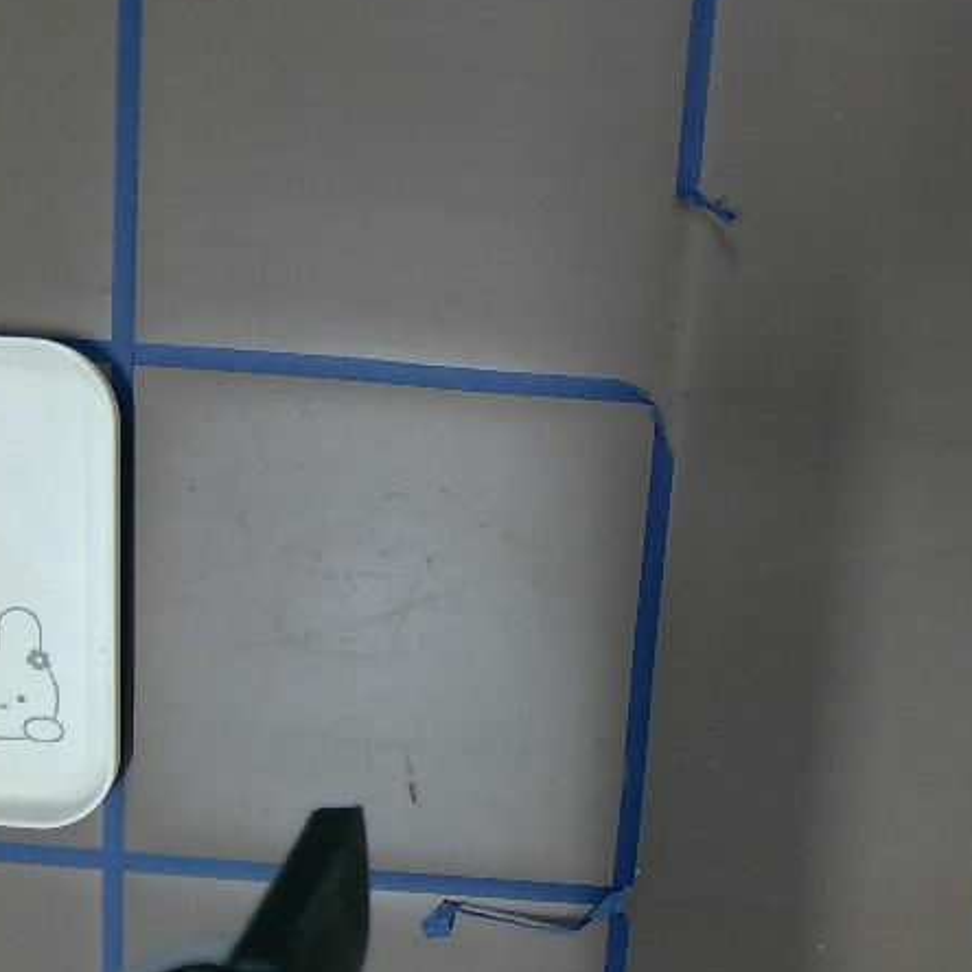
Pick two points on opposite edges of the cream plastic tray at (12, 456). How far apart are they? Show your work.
Real size ≈ 22.5 cm
Edges: (10, 340), (10, 824)
Size in the image = 824 − 340 = 484 px
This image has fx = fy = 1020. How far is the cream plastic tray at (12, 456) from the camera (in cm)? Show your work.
Distance = focal length × real size ÷ size in the image = 1020 × 22.5 ÷ 484 = 47.4 cm
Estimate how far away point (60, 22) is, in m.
0.43
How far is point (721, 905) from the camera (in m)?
0.48
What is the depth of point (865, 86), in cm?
43.4
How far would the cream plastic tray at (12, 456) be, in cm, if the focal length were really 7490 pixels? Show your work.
Distance = focal length × real size ÷ size in the image = 7490 × 22.5 ÷ 484 = 348.2 cm
